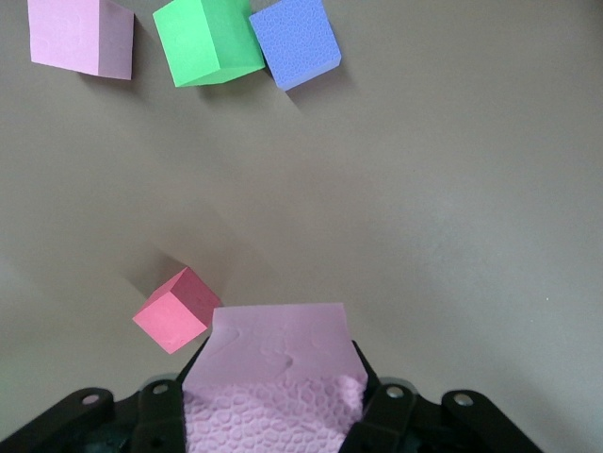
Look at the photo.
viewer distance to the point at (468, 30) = 35.0 cm
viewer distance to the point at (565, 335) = 45.1 cm
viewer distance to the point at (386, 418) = 9.8 cm
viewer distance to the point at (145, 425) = 9.1 cm
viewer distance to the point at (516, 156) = 38.5 cm
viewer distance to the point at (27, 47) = 36.9 cm
